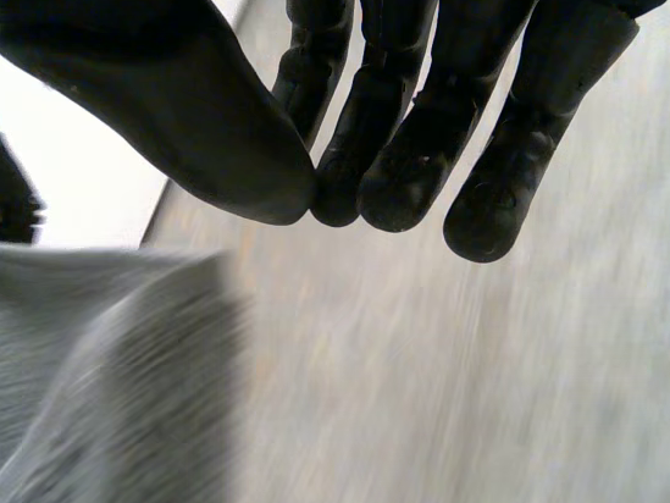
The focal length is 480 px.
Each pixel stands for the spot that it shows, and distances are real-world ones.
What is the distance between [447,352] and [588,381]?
0.145 metres

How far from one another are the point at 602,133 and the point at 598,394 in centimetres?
30.2

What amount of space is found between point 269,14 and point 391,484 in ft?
2.713

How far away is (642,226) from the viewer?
20.15 inches

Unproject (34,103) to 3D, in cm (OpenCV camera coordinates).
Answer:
(-47.2, -23.3, 75.0)

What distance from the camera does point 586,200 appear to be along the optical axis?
0.547m

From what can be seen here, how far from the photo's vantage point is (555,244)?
543 millimetres

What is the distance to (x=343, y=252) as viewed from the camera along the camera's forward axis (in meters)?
0.655

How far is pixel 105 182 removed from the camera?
0.811m

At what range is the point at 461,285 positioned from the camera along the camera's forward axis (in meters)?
0.570

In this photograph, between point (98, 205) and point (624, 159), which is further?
point (98, 205)

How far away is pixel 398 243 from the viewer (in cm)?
62.6

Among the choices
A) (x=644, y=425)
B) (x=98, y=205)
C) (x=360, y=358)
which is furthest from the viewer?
(x=98, y=205)

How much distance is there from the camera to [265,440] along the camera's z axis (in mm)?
595

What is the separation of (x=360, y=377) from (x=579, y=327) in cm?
24.8

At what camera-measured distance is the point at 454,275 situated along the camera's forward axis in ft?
1.898

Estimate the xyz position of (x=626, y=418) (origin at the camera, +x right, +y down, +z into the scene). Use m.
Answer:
(0.278, 0.159, 0.453)

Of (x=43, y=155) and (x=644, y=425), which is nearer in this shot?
(x=644, y=425)

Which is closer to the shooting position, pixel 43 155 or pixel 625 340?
pixel 625 340

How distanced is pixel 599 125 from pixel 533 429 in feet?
1.183

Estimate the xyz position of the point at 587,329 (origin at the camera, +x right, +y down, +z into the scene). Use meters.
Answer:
(0.262, 0.080, 0.496)

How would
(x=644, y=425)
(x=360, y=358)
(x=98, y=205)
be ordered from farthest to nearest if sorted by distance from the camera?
(x=98, y=205)
(x=360, y=358)
(x=644, y=425)

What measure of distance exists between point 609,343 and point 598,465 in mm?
118
